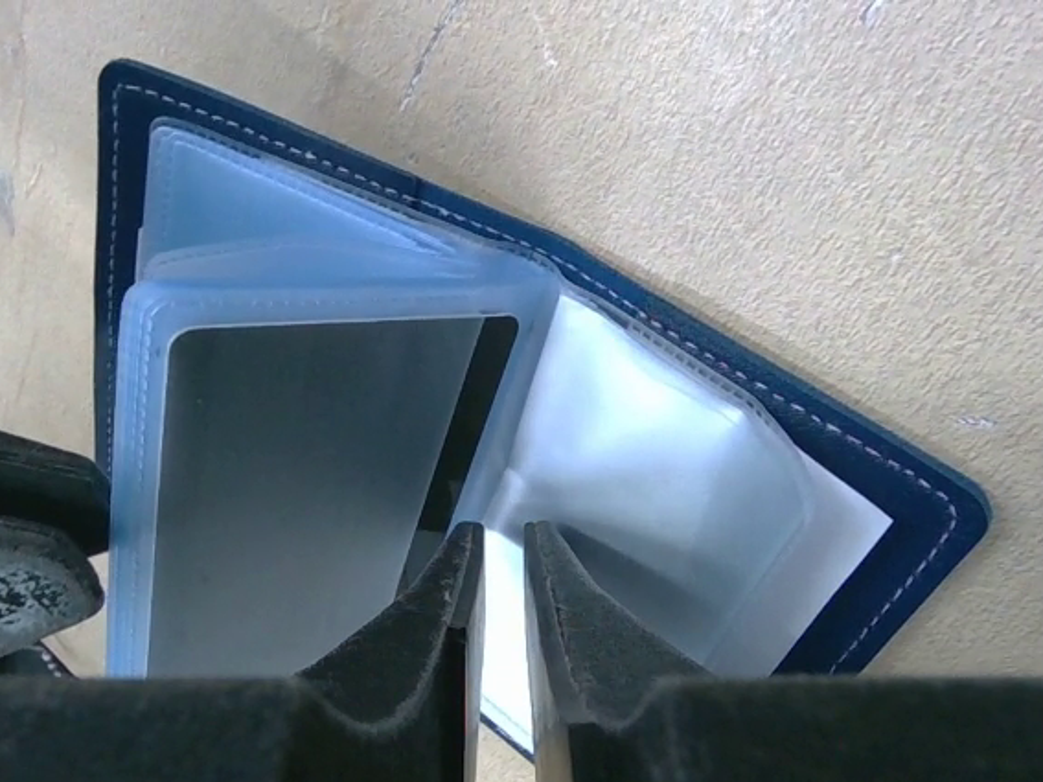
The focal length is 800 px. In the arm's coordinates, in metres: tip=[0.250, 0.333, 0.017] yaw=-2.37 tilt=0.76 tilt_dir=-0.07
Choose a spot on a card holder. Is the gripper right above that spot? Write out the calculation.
Card holder: pixel (254, 221)
Going straight down, the gripper lands at: (511, 530)
Offset right in the image ≈ -0.040 m
Offset up in the image ≈ 0.056 m
Image right, in the arm's axes = (cos(yaw), sin(yaw)) = (cos(-2.37), sin(-2.37)) = (-0.717, -0.697)
Image up, in the arm's axes = (-sin(yaw), cos(yaw)) = (0.697, -0.717)
Move = offset right × image right + offset up × image up = -0.040 × (-0.717, -0.697) + 0.056 × (0.697, -0.717) = (0.068, -0.012) m
Target = tip + move = (0.250, 0.333) + (0.068, -0.012) = (0.318, 0.321) m
Length of the move = √(0.068² + (-0.012)²) = 0.069 m
Lined up (within 0.02 m)? 0.069 ≥ 0.02, so no
